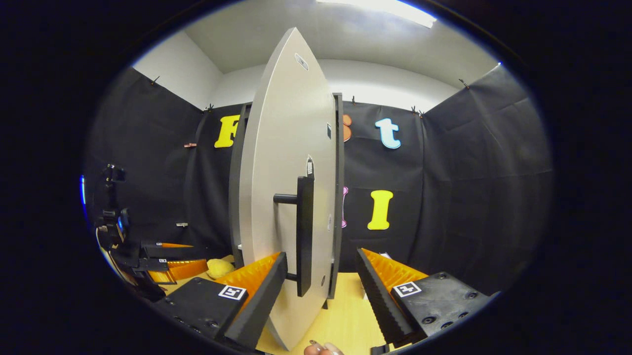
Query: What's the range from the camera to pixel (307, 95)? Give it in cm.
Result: Approx. 23.4 centimetres
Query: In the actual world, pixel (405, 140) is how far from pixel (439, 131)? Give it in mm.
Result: Approx. 258 millimetres
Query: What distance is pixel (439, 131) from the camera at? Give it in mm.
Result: Approx. 725 millimetres
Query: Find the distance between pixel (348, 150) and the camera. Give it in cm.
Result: Approx. 96.2 centimetres
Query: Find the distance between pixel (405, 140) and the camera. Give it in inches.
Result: Approx. 36.0 inches
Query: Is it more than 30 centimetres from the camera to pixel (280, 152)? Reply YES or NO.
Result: NO
